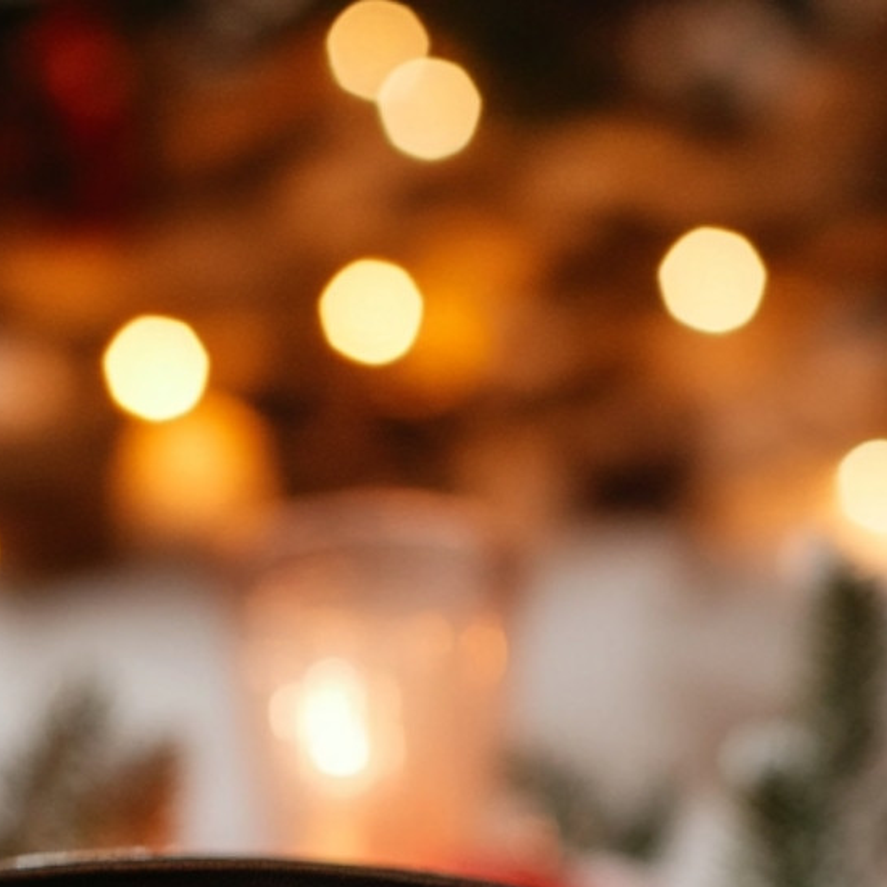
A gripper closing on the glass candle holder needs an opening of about 75 millimeters.
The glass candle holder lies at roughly 737 millimeters from the camera.
